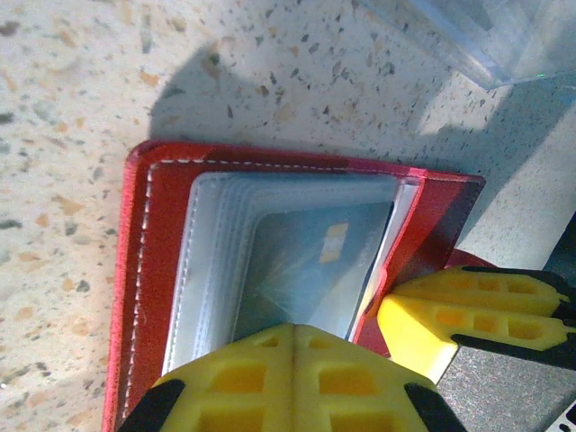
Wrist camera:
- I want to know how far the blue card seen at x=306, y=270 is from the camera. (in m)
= 0.09
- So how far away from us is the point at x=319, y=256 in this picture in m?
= 0.09
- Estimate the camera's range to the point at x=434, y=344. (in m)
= 0.12
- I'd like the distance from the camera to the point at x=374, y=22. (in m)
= 0.08
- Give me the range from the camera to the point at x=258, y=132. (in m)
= 0.08
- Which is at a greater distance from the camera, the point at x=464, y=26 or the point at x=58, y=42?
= point at x=464, y=26
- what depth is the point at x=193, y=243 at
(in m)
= 0.07
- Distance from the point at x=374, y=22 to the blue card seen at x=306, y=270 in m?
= 0.06
